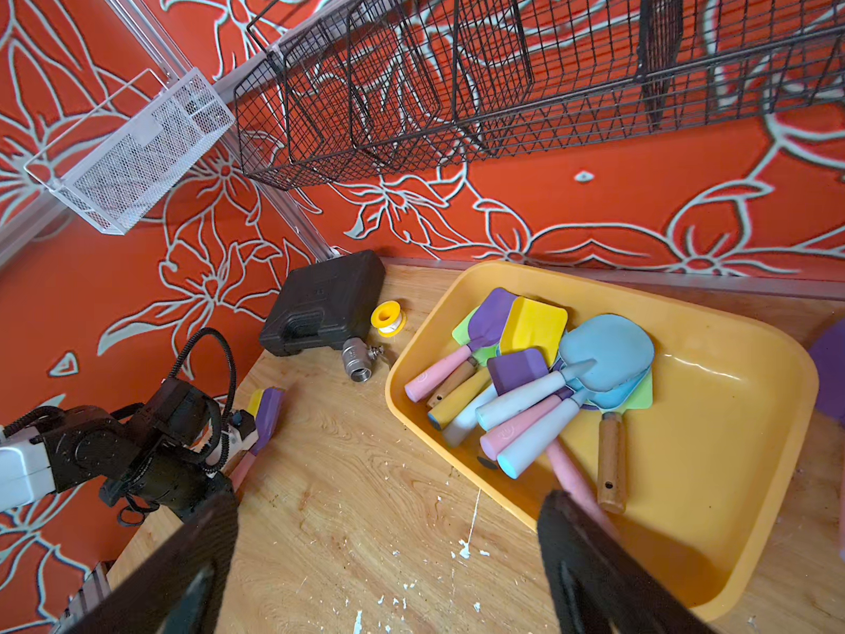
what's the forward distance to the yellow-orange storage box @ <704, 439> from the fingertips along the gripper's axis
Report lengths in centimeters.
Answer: Something like 18.9 cm.
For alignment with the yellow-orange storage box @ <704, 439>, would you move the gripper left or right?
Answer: Confirmed: right.
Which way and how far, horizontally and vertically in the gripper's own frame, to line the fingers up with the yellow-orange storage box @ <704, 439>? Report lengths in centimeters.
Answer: Move 29.7 cm to the right and 16.4 cm down.
